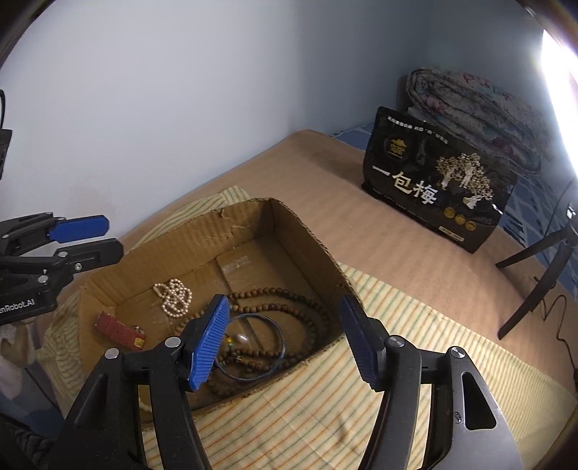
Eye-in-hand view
Give me the difference in range between the spot at pixel 368,74 and the spot at pixel 276,89, the first being farther. Answer in a sentence.
Answer:
My estimate is 15 cm.
Which is farther from the spot the photo was taken from, the spot at pixel 198,293 or the spot at pixel 138,374? Answer in a sentence.
Answer:
The spot at pixel 198,293 is further.
Give the 3D distance separating the spot at pixel 138,374 and the spot at pixel 259,136. Tell me briefly.
Answer:
Close to 46 cm.
Report the depth value at the spot at pixel 288,129. Tell me briefly.
Answer:
About 47 cm from the camera.
Find the distance between the spot at pixel 259,136 and the camera. Answer in a sentence.
Answer:
That's 43 cm.
Need depth of the spot at pixel 216,196 from the camera. Tell me briefly.
Answer:
Somewhere near 34 cm.
Distance from the spot at pixel 216,196 to the spot at pixel 276,89? Tell me briefly.
Answer:
About 26 cm.
The spot at pixel 198,293 to the spot at pixel 288,129, how far? Tell me briefly.
Answer:
About 41 cm.
